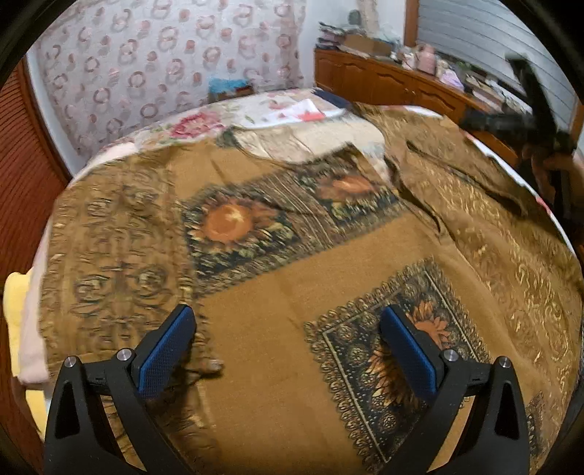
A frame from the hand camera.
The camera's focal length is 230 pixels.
[INFO] pixel (123, 201) depth value: 0.14 m
[INFO] pixel (104, 221) z-depth: 0.12 m
[INFO] sensor-to-pixel (304, 349) distance: 0.10 m
[INFO] range to pixel (412, 239): 0.14 m
